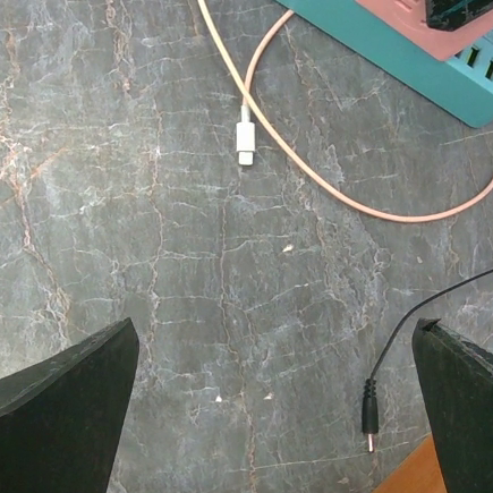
which direction should the gripper slide sideways so it gets farther from the pink plastic cube socket?
a: right
b: left
b
To back the gripper away from the teal power strip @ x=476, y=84 along the image's horizontal axis, should it move left or right?
a: right
b: left
b
In the photo, does the black plug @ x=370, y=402 lie right or left of the teal power strip?
a: right
b: left
b
To head to the teal power strip, should the black plug move down or up in the image?
a: up
b: down
a
Image-space vertical direction needed to move the black plug onto the pink plastic cube socket: up or down?
a: down
b: up
b
